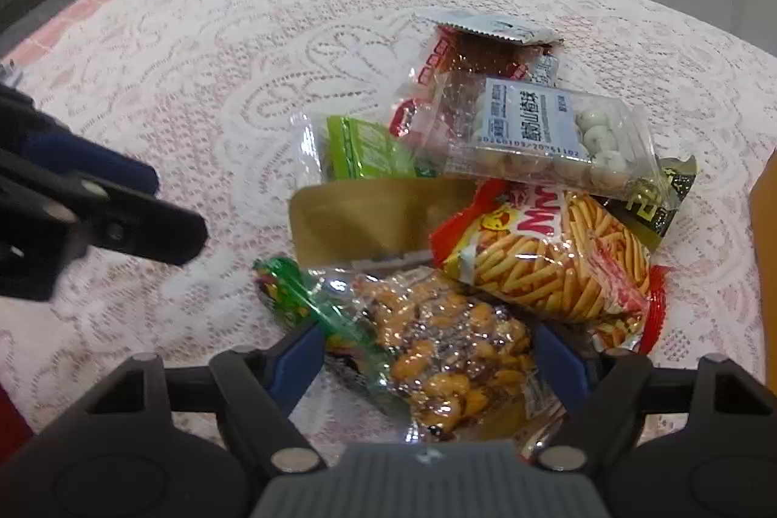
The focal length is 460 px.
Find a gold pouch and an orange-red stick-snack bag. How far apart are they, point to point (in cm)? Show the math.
Gold pouch: at (371, 218), depth ~ 16.6 cm
Orange-red stick-snack bag: at (547, 254), depth ~ 15.8 cm
Offset across the image ~ 6.4 cm
Depth offset = 16.6 - 15.8 = 0.8 cm
Distance = sqrt(offset across the image**2 + depth offset**2) = sqrt(6.4**2 + 0.8**2) = 6.4 cm
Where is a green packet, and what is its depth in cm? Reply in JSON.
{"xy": [364, 150], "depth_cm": 18.2}
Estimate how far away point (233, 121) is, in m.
0.26
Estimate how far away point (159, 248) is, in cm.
10.7
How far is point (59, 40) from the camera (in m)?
0.35
